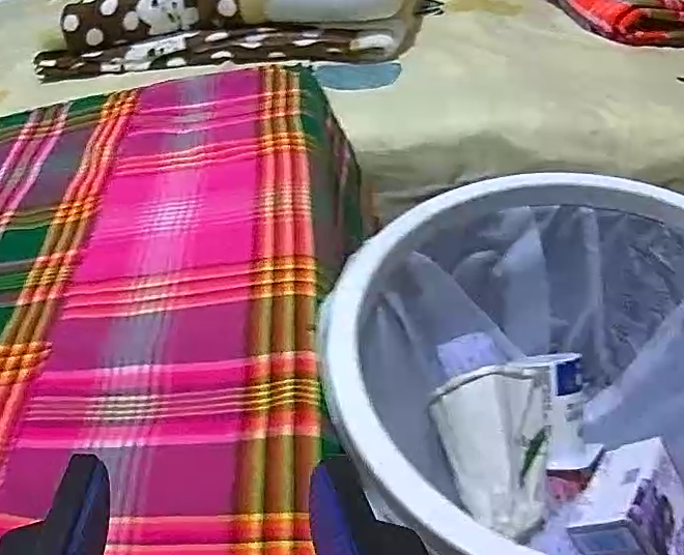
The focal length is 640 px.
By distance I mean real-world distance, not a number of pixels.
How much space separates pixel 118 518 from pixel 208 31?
68.8cm

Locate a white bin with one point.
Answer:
(582,377)

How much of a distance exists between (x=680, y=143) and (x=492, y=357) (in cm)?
37.1

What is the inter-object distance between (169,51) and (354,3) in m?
0.248

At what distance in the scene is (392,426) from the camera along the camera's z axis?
10.56 inches

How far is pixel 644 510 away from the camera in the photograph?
24.1cm

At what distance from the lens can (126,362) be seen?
260 millimetres

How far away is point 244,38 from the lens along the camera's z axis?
0.746 m

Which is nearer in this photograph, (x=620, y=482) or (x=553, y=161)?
(x=620, y=482)

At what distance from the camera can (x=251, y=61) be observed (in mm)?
740

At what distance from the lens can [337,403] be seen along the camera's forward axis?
23.2 centimetres

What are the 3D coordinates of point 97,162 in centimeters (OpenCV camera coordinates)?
(-16.4, -8.1, 41.0)

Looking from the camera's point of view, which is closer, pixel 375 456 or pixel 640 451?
pixel 375 456

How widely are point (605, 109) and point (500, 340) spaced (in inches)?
12.92

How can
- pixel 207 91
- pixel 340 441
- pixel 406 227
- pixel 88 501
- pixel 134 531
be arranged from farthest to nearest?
pixel 207 91
pixel 406 227
pixel 340 441
pixel 134 531
pixel 88 501

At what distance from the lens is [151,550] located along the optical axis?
0.192 meters

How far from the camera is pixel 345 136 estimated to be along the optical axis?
533 millimetres

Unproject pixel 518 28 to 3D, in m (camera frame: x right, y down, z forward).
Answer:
(0.239, -0.316, 0.762)
